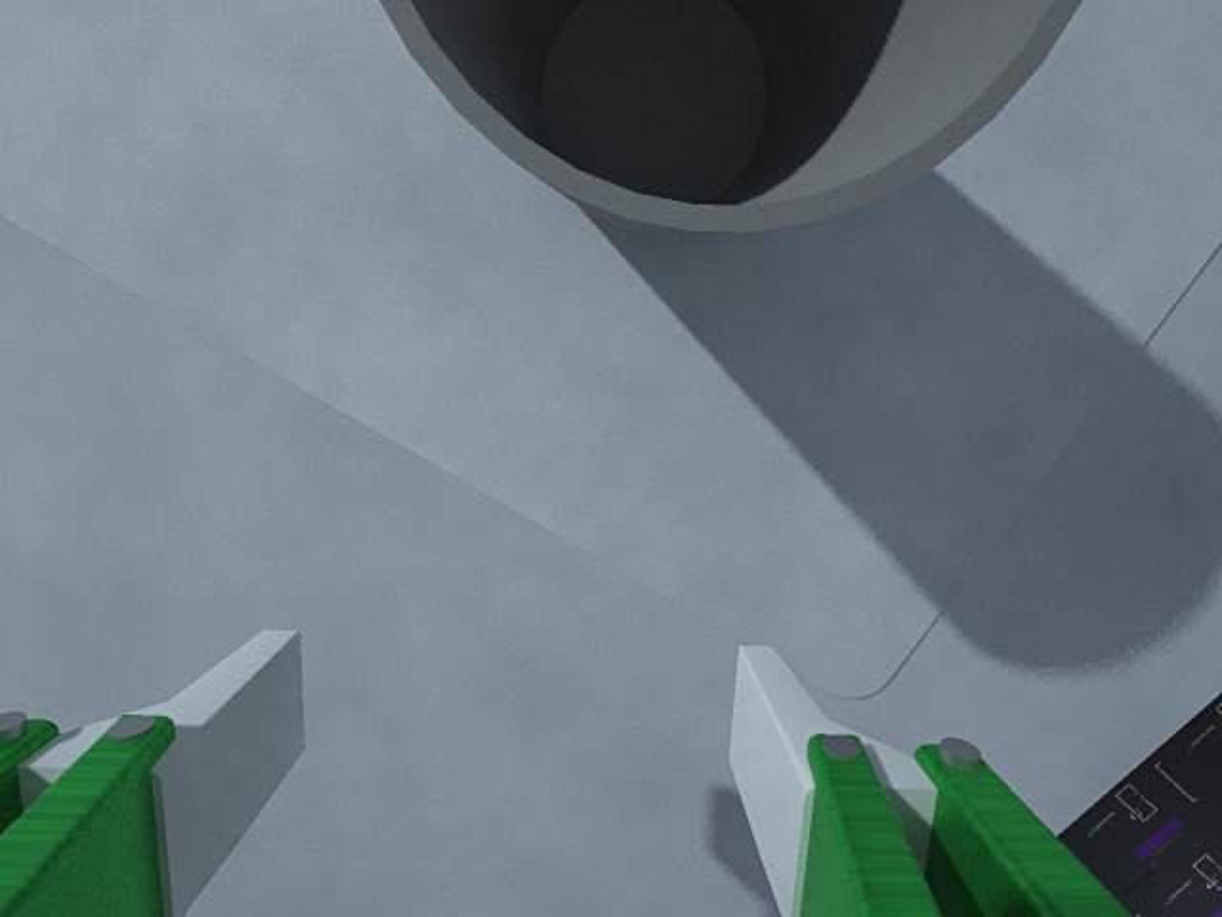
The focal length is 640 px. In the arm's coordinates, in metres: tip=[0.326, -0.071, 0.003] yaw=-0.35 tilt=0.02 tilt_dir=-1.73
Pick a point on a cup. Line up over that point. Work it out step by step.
Cup: at (728, 96)
Going straight down, the gripper lands at: (549, 549)
Offset right in the image: about 0.042 m
Offset up in the image: about 0.122 m
Image right, in the arm's axes = (cos(yaw), sin(yaw)) = (cos(-0.35), sin(-0.35)) = (0.939, -0.343)
Image up, in the arm's axes = (-sin(yaw), cos(yaw)) = (0.343, 0.939)
Move = offset right * image right + offset up * image up = 0.042 * (0.939, -0.343) + 0.122 * (0.343, 0.939) = (0.081, 0.100) m
Target = tip + move = (0.326, -0.071) + (0.081, 0.100) = (0.407, 0.029) m
Distance to move = sqrt(0.081^2 + 0.100^2) = 0.129 m
Lined up before moving (within 0.02 m)? 0.129 >= 0.02, so no
